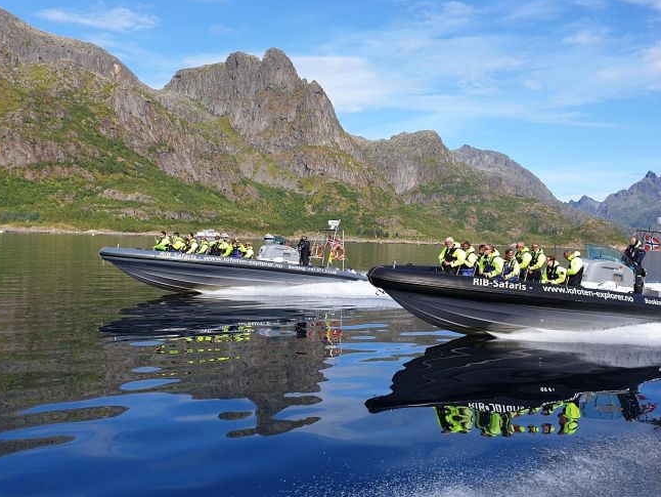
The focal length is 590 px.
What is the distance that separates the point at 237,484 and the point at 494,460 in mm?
3414

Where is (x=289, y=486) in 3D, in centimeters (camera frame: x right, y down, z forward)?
(-49, 283, 711)

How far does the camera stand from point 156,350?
1536 centimetres

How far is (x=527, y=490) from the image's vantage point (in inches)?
275

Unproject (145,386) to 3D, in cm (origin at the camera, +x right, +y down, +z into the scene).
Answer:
(-361, 270, 1172)

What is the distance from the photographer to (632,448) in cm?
855

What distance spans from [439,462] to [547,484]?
1.39 meters

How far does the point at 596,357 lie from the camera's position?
52.2ft

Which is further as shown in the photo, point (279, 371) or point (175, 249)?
point (175, 249)

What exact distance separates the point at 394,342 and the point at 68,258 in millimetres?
41038

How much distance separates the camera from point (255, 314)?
897 inches

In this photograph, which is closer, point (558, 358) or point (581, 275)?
point (558, 358)

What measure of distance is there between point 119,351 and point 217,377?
12.7 feet

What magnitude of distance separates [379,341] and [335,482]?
447 inches

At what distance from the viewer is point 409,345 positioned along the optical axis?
709 inches

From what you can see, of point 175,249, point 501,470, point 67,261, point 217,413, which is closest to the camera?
point 501,470

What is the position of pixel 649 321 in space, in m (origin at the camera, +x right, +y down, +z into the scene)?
(10.06, 2.30, 18.52)

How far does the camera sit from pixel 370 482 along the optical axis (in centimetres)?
725

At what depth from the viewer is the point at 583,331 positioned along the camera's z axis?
60.1 feet

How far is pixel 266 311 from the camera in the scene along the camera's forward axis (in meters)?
23.8

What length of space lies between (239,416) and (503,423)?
4376mm

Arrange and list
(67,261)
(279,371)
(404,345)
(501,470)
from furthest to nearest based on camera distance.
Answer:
(67,261)
(404,345)
(279,371)
(501,470)

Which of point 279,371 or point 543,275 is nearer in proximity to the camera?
point 279,371
